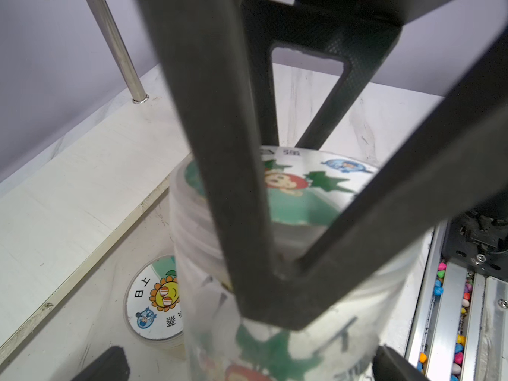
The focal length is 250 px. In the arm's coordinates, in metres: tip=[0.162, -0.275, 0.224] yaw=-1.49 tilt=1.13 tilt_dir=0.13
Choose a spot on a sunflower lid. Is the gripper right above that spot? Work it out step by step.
Sunflower lid: at (152, 311)
Spot straight below the gripper: (253, 360)
Gap right in the image ≈ -0.105 m
Gap up in the image ≈ 0.061 m
Image right, in the arm's axes = (cos(yaw), sin(yaw)) = (cos(-1.49), sin(-1.49)) = (0.081, -0.997)
Image up, in the arm's axes = (-sin(yaw), cos(yaw)) = (0.997, 0.081)
Move = gap right * image right + gap up * image up = -0.105 * (0.081, -0.997) + 0.061 * (0.997, 0.081) = (0.052, 0.110) m
New position = tip + move = (0.162, -0.275) + (0.052, 0.110) = (0.214, -0.165) m
Length of the move = sqrt(0.052^2 + 0.110^2) = 0.122 m
Lined up (within 0.02 m)? 0.122 >= 0.02, so no
